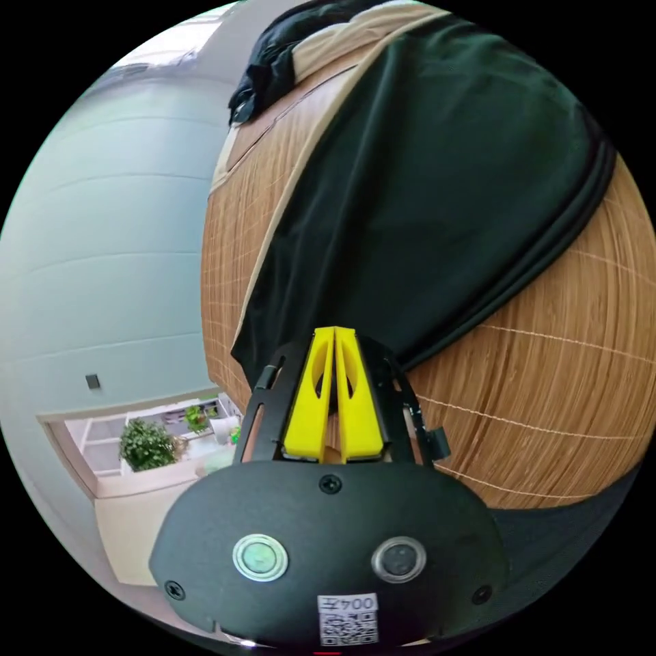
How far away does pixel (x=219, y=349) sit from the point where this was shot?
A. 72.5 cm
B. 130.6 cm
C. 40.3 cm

A

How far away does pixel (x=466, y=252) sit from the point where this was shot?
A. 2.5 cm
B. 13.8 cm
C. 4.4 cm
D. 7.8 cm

B

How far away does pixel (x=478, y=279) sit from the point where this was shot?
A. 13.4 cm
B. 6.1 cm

A

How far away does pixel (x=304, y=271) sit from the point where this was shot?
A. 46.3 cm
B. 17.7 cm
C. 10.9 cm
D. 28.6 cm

D

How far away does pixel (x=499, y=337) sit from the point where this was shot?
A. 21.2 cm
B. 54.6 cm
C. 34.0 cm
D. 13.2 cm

D

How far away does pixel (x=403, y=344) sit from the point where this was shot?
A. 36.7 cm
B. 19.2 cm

B

